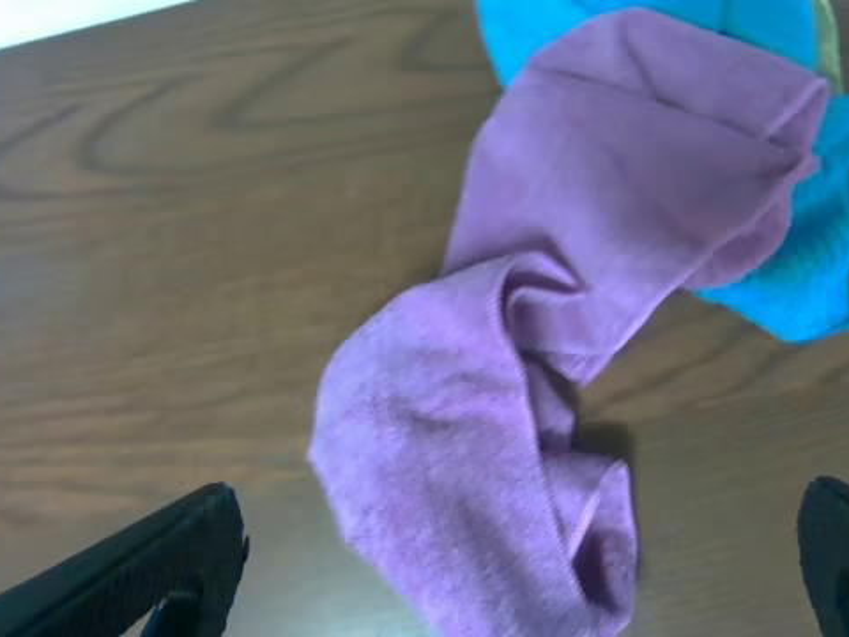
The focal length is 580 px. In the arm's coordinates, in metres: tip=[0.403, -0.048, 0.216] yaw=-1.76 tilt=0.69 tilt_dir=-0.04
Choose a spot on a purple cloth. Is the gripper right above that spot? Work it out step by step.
Purple cloth: at (639, 165)
Spot straight below the gripper: (560, 486)
Error right in the image ≈ 0.041 m
Error up in the image ≈ 0.143 m
Image right, in the arm's axes = (cos(yaw), sin(yaw)) = (cos(-1.76), sin(-1.76)) = (-0.188, -0.982)
Image up, in the arm's axes = (-sin(yaw), cos(yaw)) = (0.982, -0.188)
Move = error right × image right + error up × image up = 0.041 × (-0.188, -0.982) + 0.143 × (0.982, -0.188) = (0.133, -0.067) m
Target = tip + move = (0.403, -0.048) + (0.133, -0.067) = (0.536, -0.115) m
Length of the move = √(0.133² + (-0.067)²) = 0.149 m
Lined up (within 0.02 m)? 0.149 ≥ 0.02, so no
